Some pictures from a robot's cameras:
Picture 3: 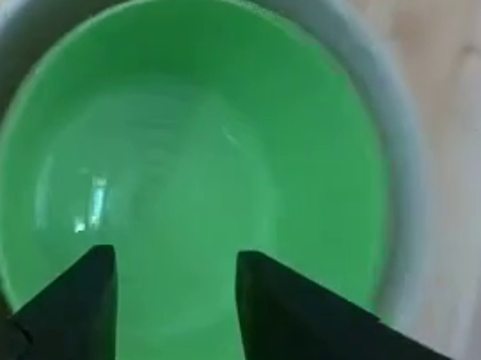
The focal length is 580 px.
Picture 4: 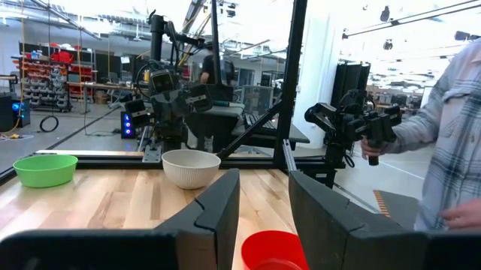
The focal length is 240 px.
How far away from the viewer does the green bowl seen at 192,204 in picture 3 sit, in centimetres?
Depth: 21.1 cm.

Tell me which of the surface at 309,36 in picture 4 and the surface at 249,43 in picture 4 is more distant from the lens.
The surface at 249,43 in picture 4, I'd say.

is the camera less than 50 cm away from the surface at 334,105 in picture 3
yes

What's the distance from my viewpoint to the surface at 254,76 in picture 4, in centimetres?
Somewhere near 455.4 cm.

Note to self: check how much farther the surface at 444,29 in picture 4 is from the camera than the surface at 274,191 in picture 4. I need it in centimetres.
The gap is 276.4 cm.

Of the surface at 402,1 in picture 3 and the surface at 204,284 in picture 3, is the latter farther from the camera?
no

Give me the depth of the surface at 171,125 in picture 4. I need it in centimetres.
Depth: 70.1 cm.

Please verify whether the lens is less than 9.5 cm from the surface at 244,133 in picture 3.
no

